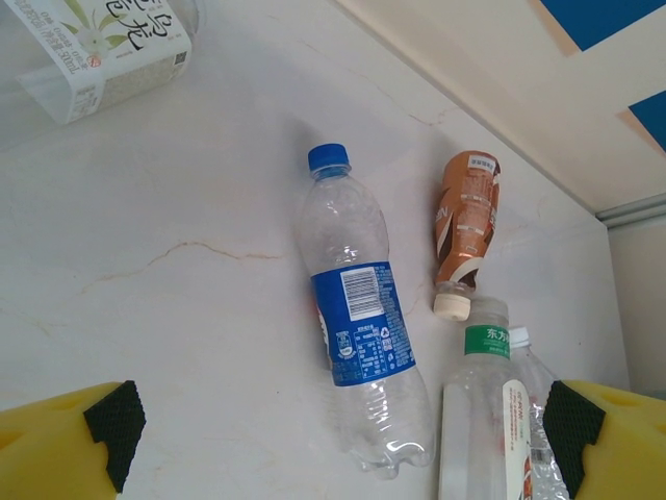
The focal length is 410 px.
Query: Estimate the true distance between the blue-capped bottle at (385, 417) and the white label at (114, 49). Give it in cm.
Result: About 26.5cm apart.
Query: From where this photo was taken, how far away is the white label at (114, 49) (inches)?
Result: 8.4in or so.
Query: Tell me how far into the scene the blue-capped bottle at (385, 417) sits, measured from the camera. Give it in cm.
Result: I'd estimate 26.4cm.
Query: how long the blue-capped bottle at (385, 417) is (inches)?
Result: That's around 8.8in.
